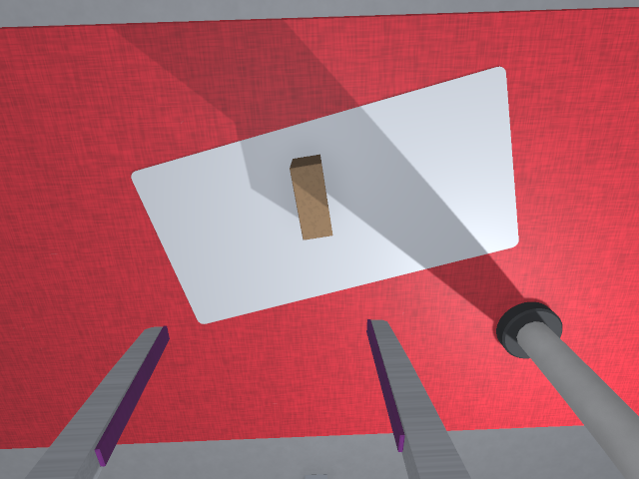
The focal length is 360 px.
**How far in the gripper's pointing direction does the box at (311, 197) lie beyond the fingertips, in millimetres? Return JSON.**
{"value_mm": 296}

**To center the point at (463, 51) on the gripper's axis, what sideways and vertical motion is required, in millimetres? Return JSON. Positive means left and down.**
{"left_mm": -202, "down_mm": -102}

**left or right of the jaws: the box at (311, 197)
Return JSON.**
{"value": "right"}

